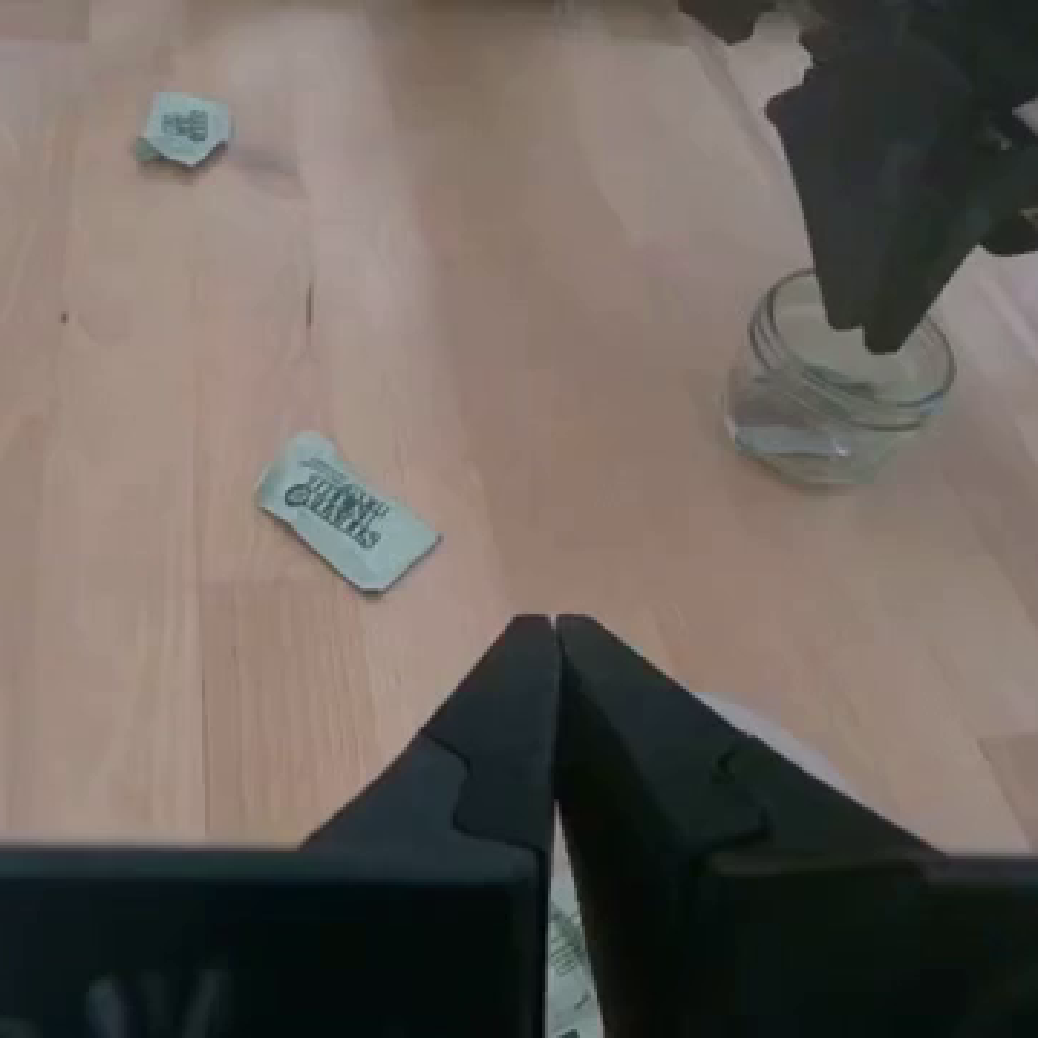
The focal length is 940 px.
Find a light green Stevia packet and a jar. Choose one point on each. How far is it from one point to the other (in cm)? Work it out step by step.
Light green Stevia packet: at (358, 529), depth ≈ 29.6 cm
Jar: at (834, 402), depth ≈ 31.5 cm
Difference in the image plane ≈ 16.4 cm
Depth difference = 31.5 − 29.6 = 1.9 cm
Distance = √(difference in the image plane² + depth difference²) = √(16.4² + 1.9²) = 16.5 cm
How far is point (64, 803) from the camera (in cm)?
23.1
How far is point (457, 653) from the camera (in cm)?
27.8
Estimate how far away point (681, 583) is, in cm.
30.9
